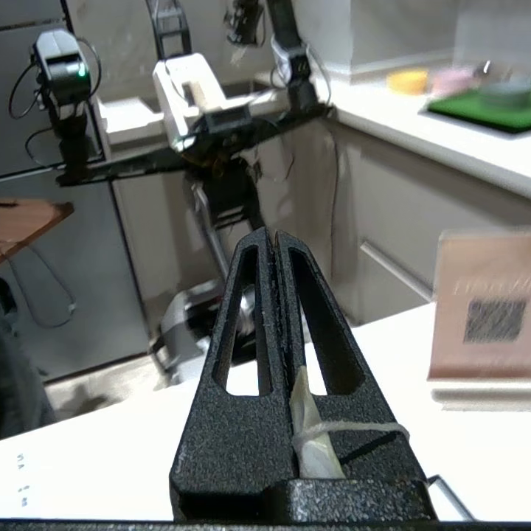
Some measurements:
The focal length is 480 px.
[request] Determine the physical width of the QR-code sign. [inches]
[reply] around 1.7 inches
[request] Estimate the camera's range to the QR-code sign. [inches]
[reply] around 15.3 inches
